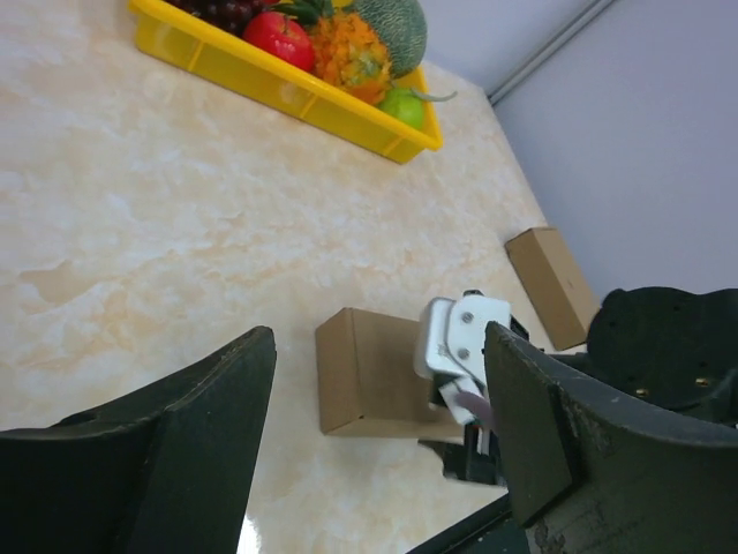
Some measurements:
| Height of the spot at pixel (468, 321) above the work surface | 18.5 centimeters |
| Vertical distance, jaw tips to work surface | 21.5 centimeters |
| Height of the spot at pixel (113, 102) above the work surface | 0.0 centimeters |
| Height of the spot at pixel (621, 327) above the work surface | 24.6 centimeters |
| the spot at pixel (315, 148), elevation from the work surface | 0.0 centimeters |
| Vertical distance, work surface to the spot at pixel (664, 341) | 26.0 centimeters |
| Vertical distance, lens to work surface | 32.2 centimeters |
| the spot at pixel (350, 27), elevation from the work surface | 9.8 centimeters |
